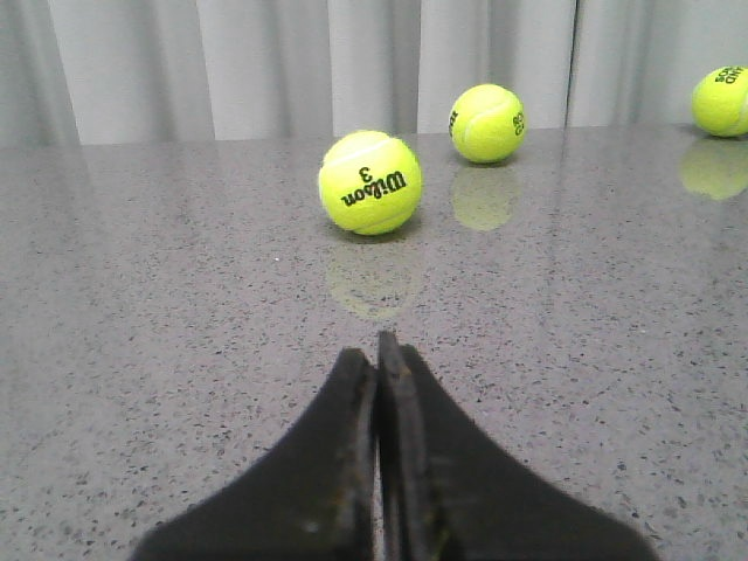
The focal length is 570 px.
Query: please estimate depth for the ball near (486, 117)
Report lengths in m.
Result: Around 0.496 meters.
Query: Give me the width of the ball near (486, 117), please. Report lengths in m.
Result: Looks like 0.067 meters.
